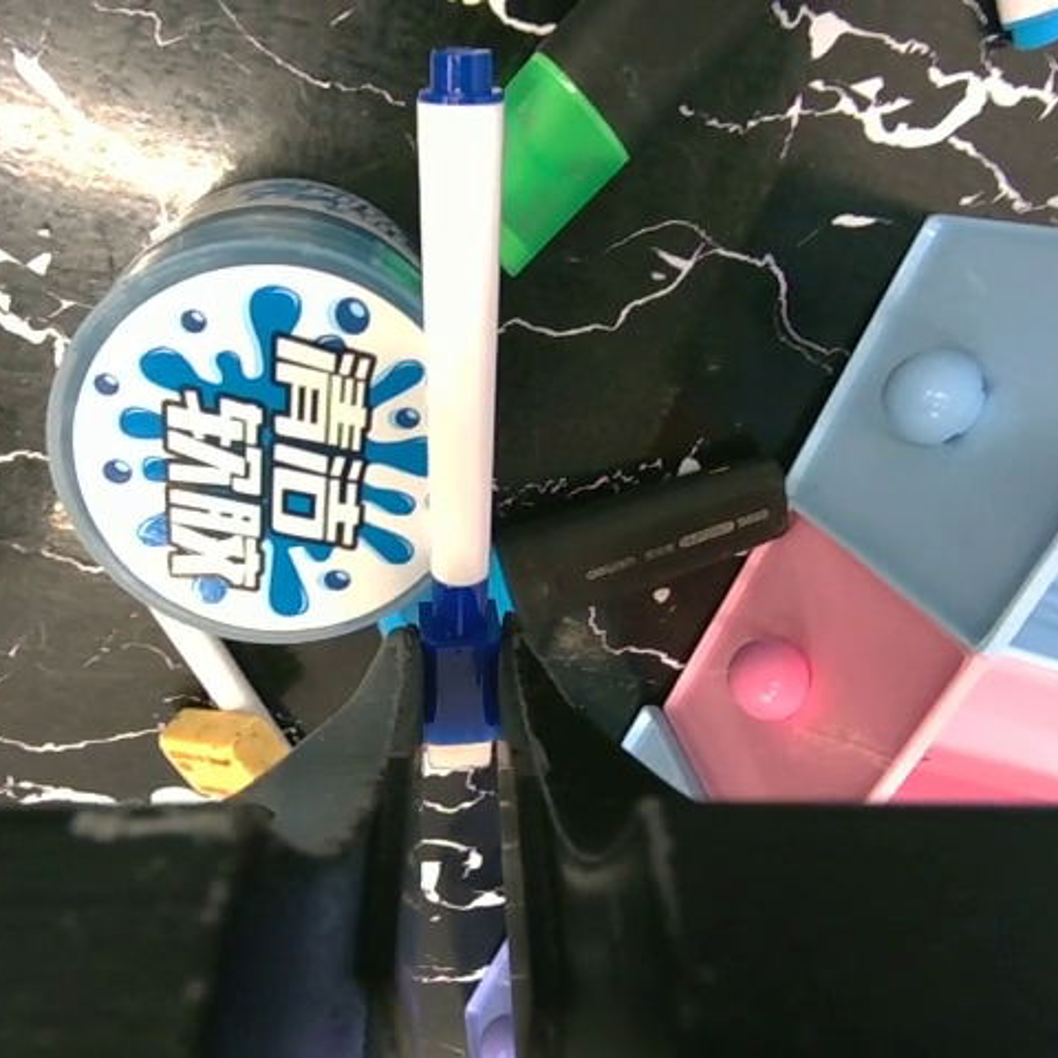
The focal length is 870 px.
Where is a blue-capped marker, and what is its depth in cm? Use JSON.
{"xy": [461, 100], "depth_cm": 9.6}
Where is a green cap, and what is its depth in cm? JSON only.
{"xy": [565, 153], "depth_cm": 16.2}
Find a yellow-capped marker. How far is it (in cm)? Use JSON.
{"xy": [223, 750], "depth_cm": 20.6}
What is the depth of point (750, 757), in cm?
20.9
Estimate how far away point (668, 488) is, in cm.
21.3
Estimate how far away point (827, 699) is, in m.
0.190
